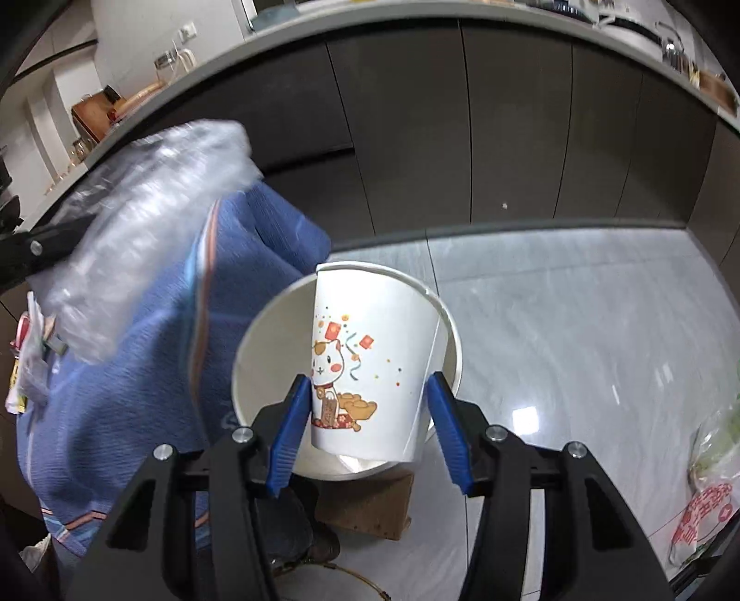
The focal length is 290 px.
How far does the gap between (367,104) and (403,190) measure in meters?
0.29

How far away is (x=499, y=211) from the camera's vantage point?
862 millimetres

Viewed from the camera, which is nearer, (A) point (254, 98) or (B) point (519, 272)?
(A) point (254, 98)

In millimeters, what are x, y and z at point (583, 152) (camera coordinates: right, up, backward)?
(687, 503, -622)

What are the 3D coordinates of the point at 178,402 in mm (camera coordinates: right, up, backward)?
(-135, -66, -158)

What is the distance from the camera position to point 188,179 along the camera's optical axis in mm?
84

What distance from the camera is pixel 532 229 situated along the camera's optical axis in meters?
0.91

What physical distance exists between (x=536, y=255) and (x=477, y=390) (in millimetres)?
531

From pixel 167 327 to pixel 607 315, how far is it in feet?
3.26

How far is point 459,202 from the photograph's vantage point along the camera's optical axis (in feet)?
2.77

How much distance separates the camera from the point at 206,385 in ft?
0.64

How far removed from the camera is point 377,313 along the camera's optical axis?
115mm

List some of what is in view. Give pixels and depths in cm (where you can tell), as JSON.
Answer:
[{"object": "paper cup", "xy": [370, 364], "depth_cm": 10.9}, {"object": "brown block", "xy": [370, 508], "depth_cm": 33.9}, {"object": "blue striped cloth", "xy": [138, 370], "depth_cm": 13.3}, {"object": "white bin", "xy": [259, 351], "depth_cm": 26.0}, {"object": "printed plastic bag", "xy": [703, 499]}]

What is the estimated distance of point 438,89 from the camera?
554 mm

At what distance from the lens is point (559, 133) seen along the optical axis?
59.5 centimetres

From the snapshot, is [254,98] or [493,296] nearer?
[254,98]

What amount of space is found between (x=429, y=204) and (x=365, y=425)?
0.87 metres

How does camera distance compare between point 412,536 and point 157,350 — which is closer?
point 157,350
